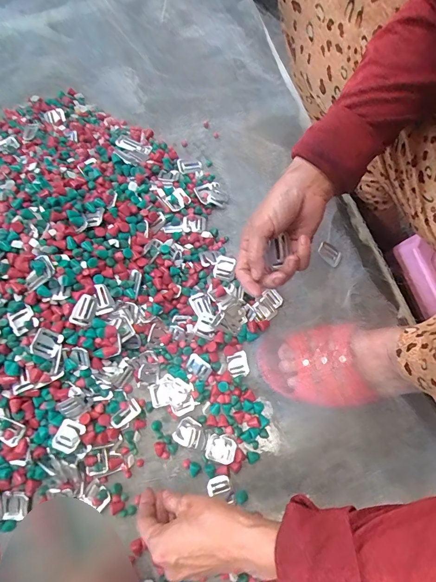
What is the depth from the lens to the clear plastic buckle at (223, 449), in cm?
43.5
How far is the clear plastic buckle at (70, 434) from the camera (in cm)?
42.3
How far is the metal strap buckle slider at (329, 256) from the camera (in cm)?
51.0
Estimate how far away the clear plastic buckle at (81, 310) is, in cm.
44.3
